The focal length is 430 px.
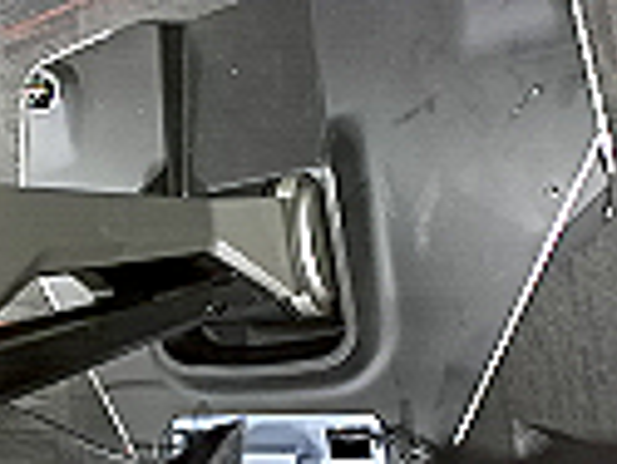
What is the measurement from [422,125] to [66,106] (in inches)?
17.34

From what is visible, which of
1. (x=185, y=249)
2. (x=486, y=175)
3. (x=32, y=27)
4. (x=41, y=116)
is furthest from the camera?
(x=32, y=27)

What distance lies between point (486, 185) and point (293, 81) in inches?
9.44

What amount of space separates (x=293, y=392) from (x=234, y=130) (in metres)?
0.293

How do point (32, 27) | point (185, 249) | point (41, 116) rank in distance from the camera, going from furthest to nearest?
point (32, 27), point (41, 116), point (185, 249)

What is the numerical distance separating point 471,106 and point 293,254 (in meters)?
0.210

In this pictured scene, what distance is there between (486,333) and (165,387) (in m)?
0.332

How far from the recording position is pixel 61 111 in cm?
54.9

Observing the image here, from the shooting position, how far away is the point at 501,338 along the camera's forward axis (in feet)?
1.180

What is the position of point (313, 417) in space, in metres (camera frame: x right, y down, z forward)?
(0.005, 0.176, 0.408)

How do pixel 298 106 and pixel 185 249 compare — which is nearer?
pixel 185 249

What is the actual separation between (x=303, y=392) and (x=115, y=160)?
34.4 centimetres

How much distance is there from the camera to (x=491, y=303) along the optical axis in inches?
14.27

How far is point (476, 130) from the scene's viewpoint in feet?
1.254

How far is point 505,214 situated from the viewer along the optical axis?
36.7 cm

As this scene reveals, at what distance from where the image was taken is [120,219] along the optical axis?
207mm

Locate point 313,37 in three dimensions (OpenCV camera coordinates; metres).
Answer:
(0.006, -0.219, 0.485)

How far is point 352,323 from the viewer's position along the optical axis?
1.246 ft

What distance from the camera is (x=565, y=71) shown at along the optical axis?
36.3cm

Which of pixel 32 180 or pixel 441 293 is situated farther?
pixel 32 180

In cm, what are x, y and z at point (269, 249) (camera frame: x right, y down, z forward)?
(-2.8, 1.3, 31.3)

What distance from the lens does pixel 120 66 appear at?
0.529 metres

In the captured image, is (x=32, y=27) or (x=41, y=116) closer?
(x=41, y=116)
